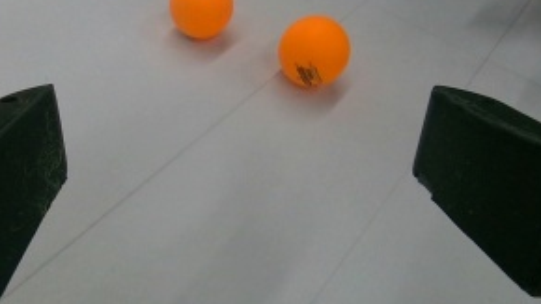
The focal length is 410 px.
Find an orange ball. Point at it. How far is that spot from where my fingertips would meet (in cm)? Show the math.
Where the fingertips would meet: pixel (232, 122), depth ≈ 10.8 cm
Orange ball: pixel (202, 0), depth ≈ 23.7 cm
Ahead = object depth - fingertip depth = 23.7 - 10.8 = 12.9 cm
Right of the fingertips ≈ -1.2 cm
Down from the fingertips ≈ -7.7 cm
Total distance = √(ahead² + right² + down²) = √(12.9² + (-1.2)² + (-7.7)²) = 15.1 cm
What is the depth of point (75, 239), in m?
0.176
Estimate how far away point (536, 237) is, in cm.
6.7
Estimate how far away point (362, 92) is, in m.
0.244
